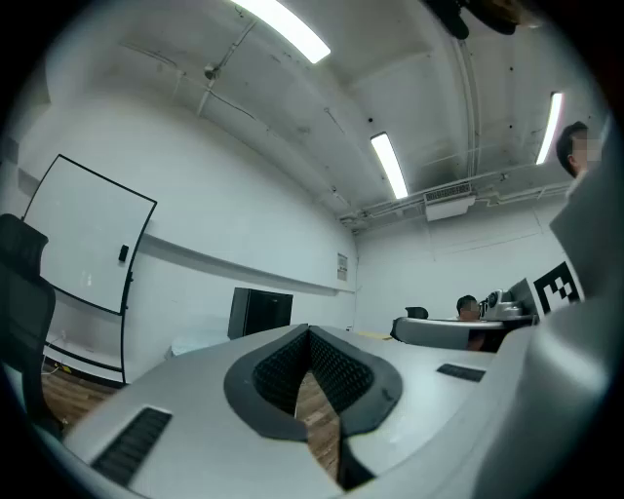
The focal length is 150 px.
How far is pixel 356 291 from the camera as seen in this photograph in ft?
11.295

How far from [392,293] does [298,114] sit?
3.613 m

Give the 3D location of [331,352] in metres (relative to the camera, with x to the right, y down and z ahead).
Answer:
(0.012, 0.060, 0.076)

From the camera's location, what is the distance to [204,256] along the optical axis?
132.5 cm

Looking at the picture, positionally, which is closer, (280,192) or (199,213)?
(199,213)

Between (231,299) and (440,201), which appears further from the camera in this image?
(440,201)

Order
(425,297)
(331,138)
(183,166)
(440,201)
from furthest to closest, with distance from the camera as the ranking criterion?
1. (425,297)
2. (440,201)
3. (331,138)
4. (183,166)

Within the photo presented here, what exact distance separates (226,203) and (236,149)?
830 mm

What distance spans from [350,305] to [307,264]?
5.703 feet

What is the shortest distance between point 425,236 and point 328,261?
7.462 ft

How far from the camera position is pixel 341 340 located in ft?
0.268

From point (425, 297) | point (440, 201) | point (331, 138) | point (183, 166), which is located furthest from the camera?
point (425, 297)

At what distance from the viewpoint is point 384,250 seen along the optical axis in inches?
130.72

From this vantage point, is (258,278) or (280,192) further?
(280,192)

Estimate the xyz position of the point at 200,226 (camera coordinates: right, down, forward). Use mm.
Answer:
(-1078, -226, 1219)

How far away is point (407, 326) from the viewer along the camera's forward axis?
0.113 metres

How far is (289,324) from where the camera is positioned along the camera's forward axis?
1.210m

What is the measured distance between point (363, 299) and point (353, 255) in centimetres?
109.3

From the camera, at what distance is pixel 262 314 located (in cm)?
105.5

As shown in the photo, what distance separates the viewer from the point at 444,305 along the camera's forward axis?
2.181m

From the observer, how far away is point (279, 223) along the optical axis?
78.51 inches

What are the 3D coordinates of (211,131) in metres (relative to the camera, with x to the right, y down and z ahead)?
(-1.269, -1.499, 1.335)

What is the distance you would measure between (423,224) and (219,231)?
3824mm
